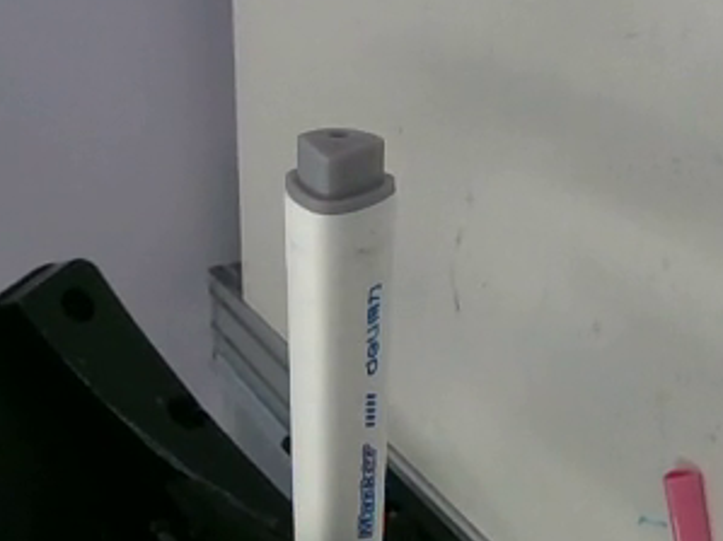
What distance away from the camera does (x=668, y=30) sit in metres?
0.32

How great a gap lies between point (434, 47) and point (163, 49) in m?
0.28

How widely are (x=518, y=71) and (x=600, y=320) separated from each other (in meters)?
0.10

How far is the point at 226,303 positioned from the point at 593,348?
15.82 inches

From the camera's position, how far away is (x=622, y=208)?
35.6cm

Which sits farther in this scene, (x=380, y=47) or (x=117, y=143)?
(x=117, y=143)

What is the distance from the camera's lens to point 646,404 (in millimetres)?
361

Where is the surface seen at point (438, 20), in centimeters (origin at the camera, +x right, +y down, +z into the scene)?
(3.4, -10.9, 43.6)

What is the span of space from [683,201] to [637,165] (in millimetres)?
24

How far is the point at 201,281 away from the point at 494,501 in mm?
349

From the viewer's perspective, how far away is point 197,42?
2.184 ft

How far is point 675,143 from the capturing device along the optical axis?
0.33 m

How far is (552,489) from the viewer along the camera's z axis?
0.42 m

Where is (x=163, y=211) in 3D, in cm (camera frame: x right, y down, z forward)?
(-14.5, -4.2, 70.2)

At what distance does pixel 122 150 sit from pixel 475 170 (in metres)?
0.32

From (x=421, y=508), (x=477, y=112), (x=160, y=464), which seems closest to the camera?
(x=160, y=464)

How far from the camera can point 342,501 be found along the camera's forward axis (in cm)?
12.2

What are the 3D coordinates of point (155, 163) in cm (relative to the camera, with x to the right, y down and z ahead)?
(-14.6, -7.5, 68.4)

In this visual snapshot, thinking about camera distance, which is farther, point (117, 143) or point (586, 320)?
point (117, 143)

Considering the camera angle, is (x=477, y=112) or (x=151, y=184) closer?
(x=477, y=112)

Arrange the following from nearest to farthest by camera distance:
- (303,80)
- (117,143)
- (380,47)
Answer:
1. (380,47)
2. (303,80)
3. (117,143)

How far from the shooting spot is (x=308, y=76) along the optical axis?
556 millimetres

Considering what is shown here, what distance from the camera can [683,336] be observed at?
33.9 cm
